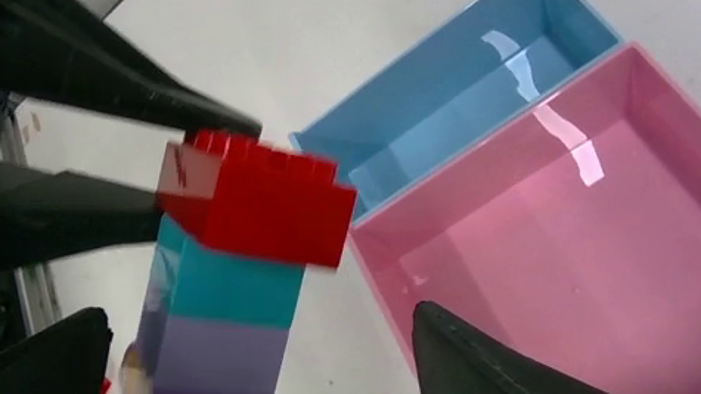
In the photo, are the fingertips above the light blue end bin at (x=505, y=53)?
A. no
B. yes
A.
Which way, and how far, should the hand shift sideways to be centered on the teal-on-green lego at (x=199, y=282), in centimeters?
1.3 centimeters to the left.
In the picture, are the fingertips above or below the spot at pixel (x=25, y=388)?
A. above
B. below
A.
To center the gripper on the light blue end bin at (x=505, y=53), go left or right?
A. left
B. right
B.
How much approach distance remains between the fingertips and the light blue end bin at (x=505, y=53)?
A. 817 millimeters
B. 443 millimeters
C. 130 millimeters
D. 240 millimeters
D.
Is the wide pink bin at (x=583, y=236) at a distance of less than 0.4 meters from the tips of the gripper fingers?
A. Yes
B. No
A.
